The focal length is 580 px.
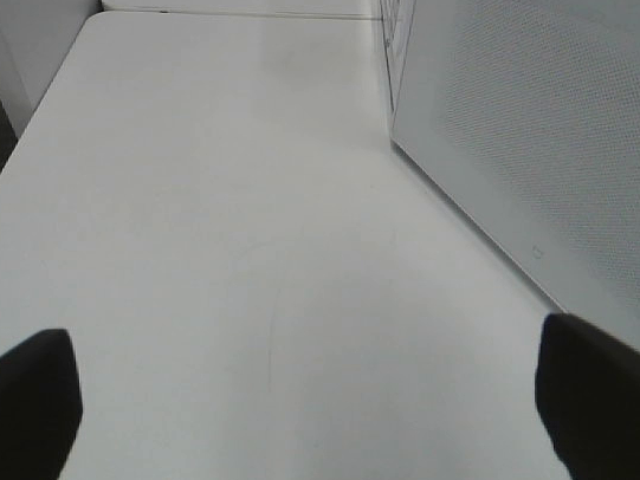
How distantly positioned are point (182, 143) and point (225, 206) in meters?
0.092

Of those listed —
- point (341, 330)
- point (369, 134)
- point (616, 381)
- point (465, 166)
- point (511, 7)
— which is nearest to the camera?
point (616, 381)

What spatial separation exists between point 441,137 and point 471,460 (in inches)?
9.28

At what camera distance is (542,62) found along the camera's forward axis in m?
0.345

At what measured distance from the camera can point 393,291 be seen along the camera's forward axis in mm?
441

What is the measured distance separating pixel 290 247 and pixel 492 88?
0.190 m

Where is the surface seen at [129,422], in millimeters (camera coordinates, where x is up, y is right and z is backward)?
(-114, -119, -370)

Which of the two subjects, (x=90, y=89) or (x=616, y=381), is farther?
(x=90, y=89)

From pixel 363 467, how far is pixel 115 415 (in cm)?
15.7

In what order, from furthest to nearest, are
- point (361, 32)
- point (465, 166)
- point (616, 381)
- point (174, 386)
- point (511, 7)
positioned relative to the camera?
1. point (361, 32)
2. point (465, 166)
3. point (174, 386)
4. point (511, 7)
5. point (616, 381)

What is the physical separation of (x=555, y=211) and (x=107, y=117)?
1.344ft

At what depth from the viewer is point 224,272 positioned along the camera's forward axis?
44.6 centimetres

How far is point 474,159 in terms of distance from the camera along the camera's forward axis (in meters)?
0.439

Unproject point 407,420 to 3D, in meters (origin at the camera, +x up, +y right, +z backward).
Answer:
(-0.113, 0.055, -0.379)

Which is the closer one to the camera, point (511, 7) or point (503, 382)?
point (511, 7)

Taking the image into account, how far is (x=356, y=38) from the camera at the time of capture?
0.657m

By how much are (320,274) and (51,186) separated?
24.7cm

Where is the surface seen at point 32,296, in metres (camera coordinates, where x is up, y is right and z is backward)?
(-0.041, -0.210, -0.426)

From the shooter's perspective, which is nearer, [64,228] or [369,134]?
[64,228]

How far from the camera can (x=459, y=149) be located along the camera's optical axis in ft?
1.478

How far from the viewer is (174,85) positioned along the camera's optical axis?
0.592 metres

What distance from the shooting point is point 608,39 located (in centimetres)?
30.0

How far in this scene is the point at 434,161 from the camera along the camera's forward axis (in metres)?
0.490
